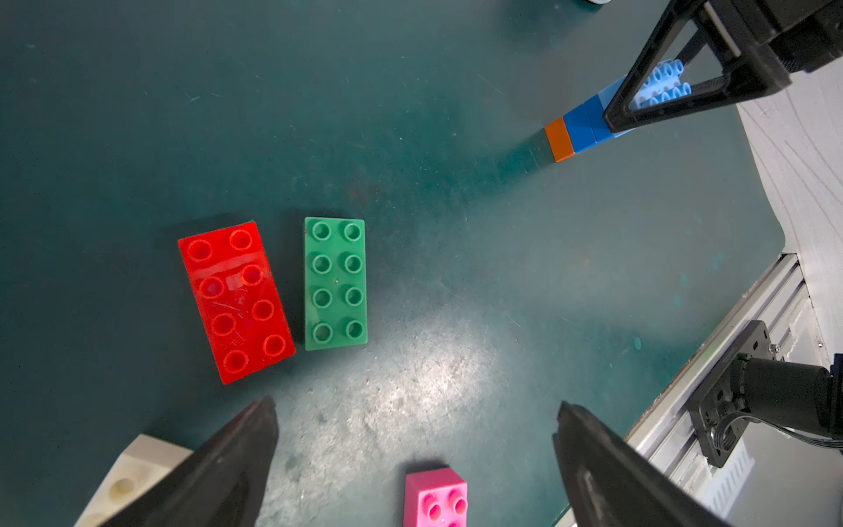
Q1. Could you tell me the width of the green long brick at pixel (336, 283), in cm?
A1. 3.1

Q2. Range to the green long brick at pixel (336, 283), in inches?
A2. 6.0

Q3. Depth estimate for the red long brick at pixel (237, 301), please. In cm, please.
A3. 13.6

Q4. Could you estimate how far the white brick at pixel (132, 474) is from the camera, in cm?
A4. 11.3

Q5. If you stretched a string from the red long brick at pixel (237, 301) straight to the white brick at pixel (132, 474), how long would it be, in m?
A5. 0.068

